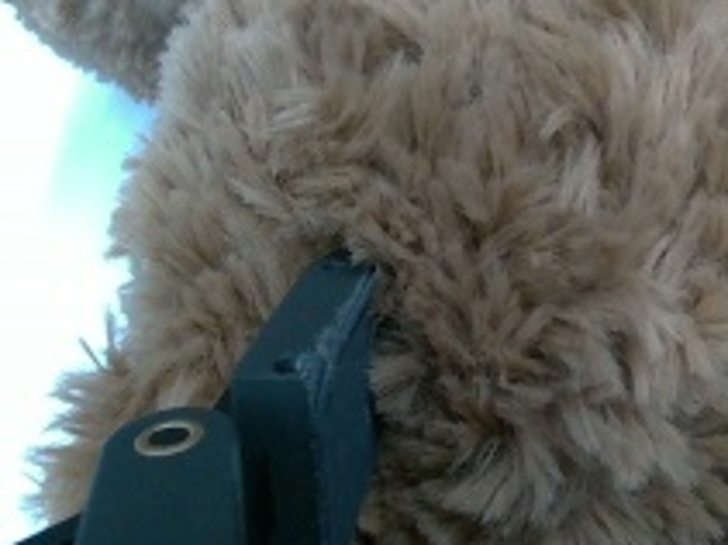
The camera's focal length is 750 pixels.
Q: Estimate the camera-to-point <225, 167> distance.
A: Approximately 9.6 cm
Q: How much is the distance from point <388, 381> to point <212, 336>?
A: Approximately 2.3 cm
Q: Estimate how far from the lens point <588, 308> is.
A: Approximately 8.0 cm
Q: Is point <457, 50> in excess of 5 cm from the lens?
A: Yes
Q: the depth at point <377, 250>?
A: Approximately 8.7 cm
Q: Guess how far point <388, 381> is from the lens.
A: Approximately 8.7 cm
